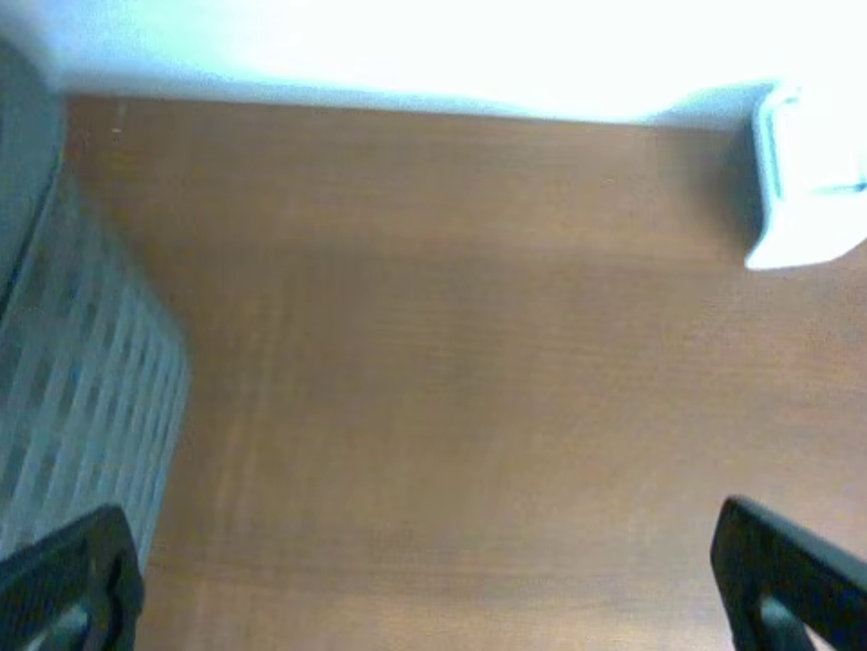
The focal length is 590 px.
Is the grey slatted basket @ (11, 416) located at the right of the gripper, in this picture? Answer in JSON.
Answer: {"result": false}
